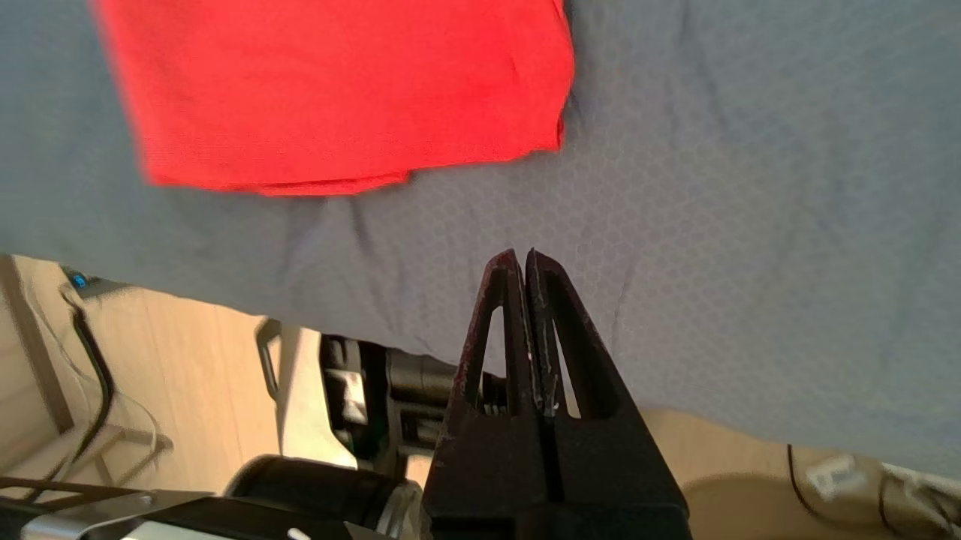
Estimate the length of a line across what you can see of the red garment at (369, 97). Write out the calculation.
True size ≈ 21.5 cm
Edges: (124, 97), (565, 97)
Apparent size = 565 - 124 = 441 px
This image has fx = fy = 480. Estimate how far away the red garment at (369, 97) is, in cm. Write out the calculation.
Distance = focal length × true size / apparent size = 480 × 21.5 / 441 = 23.4 cm
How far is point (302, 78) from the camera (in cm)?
23.5
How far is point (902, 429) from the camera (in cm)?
20.1
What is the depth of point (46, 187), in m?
0.32
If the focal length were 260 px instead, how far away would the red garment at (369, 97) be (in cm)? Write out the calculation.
Distance = focal length × true size / apparent size = 260 × 21.5 / 441 = 12.7 cm
